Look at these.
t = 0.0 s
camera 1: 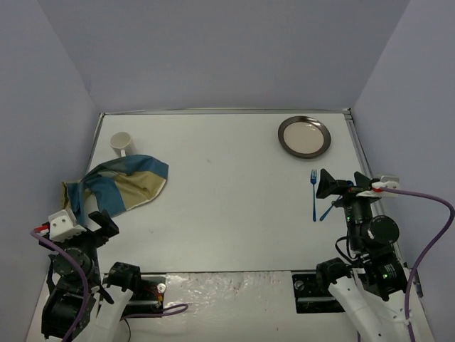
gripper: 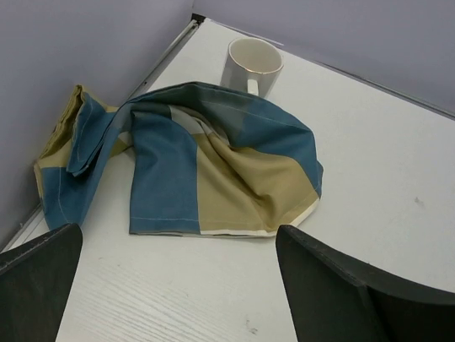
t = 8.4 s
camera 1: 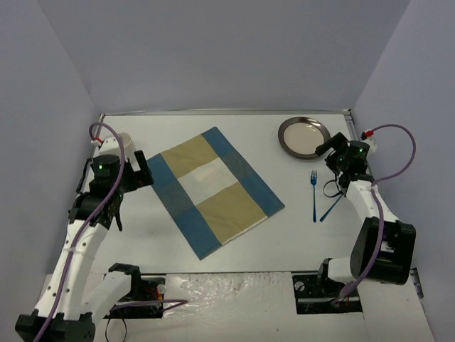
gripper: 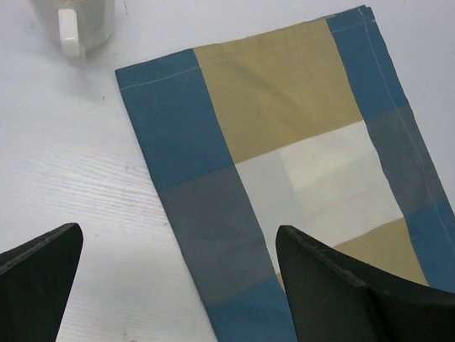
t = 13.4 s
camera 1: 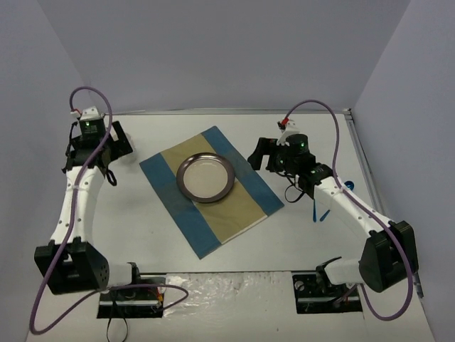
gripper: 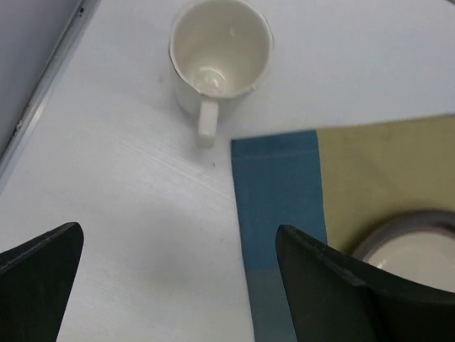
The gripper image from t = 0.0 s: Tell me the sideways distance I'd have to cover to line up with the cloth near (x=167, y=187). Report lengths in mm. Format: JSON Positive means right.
{"right_mm": -26}

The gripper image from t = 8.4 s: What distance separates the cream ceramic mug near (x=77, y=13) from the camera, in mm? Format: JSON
{"answer_mm": 279}

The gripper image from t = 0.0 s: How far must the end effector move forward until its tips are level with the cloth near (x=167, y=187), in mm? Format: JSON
{"answer_mm": 200}

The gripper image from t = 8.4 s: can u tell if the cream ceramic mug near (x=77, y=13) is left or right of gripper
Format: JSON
{"answer": "left"}

